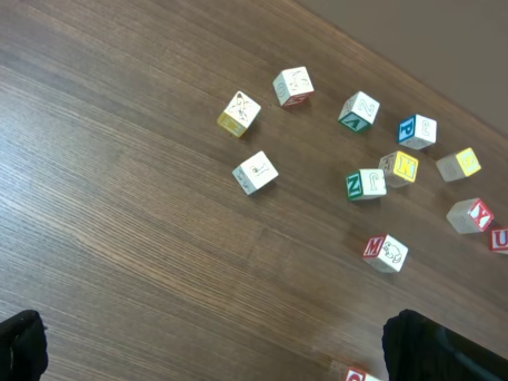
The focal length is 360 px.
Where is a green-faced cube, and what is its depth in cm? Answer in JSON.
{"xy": [366, 179], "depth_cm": 39.1}
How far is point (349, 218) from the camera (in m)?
0.41
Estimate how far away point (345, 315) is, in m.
0.39
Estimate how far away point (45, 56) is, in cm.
35.7
